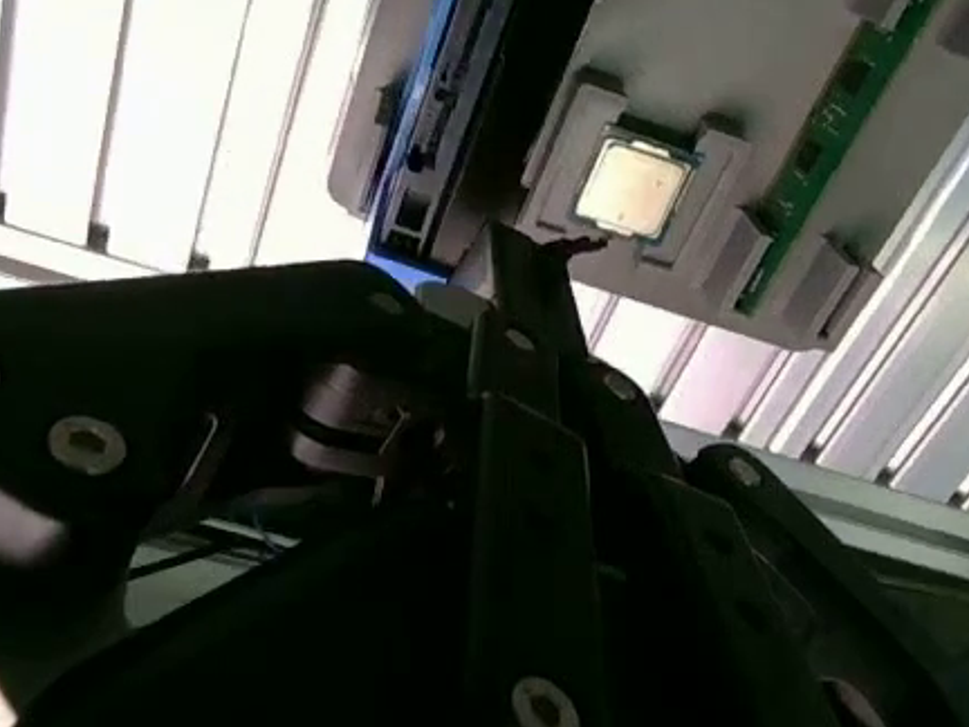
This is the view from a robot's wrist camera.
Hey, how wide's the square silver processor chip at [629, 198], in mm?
My estimate is 33 mm.
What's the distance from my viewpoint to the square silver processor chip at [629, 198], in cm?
Close to 31.3 cm.
